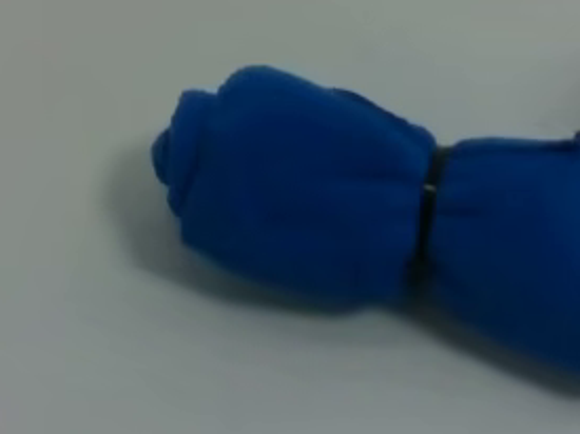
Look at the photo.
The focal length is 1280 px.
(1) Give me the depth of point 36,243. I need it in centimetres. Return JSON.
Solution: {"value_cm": 38}
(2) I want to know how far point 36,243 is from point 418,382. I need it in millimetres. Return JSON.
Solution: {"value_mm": 121}
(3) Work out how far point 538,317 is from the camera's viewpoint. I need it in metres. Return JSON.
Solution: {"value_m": 0.32}
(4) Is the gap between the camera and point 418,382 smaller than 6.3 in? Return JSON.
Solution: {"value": false}
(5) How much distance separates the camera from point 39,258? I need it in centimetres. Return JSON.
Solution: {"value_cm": 37}
